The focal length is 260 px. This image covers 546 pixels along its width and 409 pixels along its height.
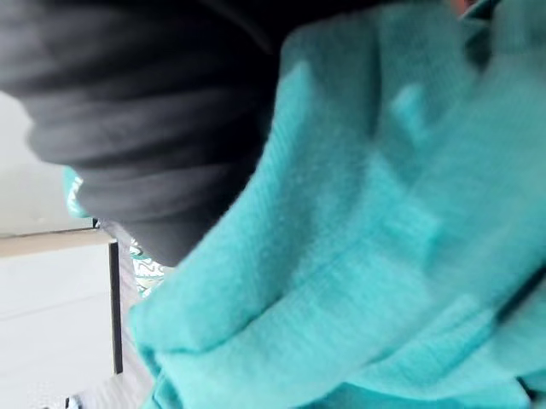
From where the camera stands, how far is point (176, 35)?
46 millimetres

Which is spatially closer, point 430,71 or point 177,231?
point 430,71

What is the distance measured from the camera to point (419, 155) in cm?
5.0

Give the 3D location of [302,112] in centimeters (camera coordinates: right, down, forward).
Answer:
(0.7, -2.0, 5.0)

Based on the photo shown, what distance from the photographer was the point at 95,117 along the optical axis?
0.054 m

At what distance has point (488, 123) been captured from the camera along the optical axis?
0.046 metres

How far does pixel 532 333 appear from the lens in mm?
51

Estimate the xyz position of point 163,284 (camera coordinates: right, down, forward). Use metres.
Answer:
(-0.025, 0.017, 0.063)

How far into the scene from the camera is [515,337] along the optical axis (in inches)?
2.08

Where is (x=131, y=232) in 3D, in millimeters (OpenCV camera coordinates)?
(-36, 5, 69)

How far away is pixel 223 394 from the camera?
6.1 centimetres

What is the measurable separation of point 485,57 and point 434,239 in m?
0.034

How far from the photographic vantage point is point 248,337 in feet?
0.187

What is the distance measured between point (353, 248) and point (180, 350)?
0.047 m

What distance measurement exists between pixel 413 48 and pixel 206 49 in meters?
0.039

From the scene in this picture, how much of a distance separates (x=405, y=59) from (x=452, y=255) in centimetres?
3.9

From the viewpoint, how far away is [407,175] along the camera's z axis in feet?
0.168

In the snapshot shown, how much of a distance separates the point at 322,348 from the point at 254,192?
35 millimetres
